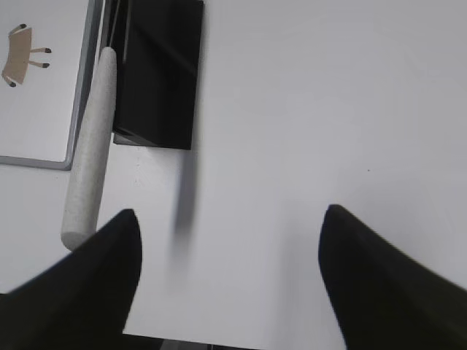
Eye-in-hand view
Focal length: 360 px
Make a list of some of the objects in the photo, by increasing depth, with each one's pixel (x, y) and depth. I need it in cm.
1. white cylindrical handle: [85, 187]; 21.5 cm
2. black box: [156, 43]; 29.0 cm
3. white board: [39, 116]; 36.3 cm

